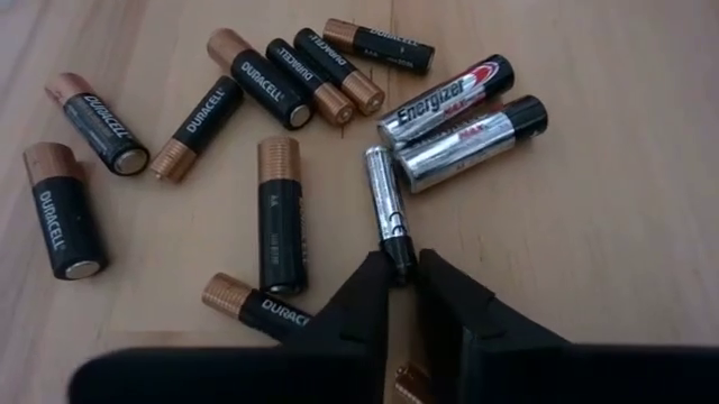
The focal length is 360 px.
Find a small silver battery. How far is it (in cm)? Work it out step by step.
Pixel: (453, 150)
Opposite edges: (403, 173), (543, 106)
Size in the image = sqrt((543 - 403)^2 + (173 - 106)^2) = 155 px
True size ≈ 4.9 cm
Depth = focal length * true size / size in the image = 360 * 4.9 / 155 = 11.4 cm
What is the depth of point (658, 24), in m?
0.14
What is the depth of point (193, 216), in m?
0.12
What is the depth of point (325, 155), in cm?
12.6
